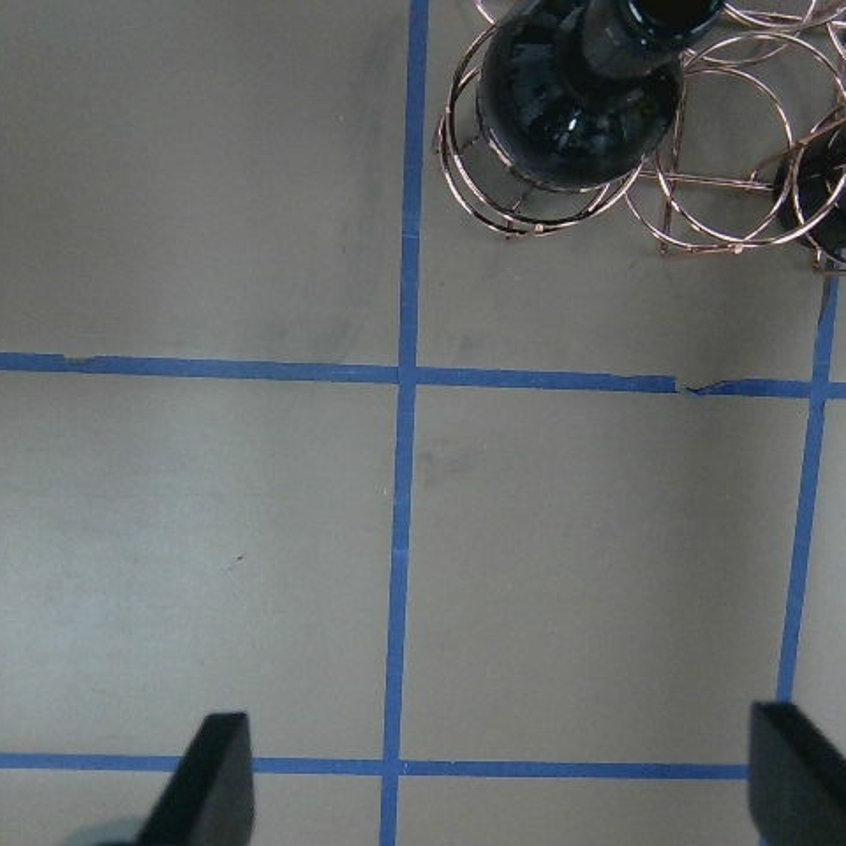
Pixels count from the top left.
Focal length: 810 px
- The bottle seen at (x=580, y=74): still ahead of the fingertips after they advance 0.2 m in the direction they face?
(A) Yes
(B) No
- B
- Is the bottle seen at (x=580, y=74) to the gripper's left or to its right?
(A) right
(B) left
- A
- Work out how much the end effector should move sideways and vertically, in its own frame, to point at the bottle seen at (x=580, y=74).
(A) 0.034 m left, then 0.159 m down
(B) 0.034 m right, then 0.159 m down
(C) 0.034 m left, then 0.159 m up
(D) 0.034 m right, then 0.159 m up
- D
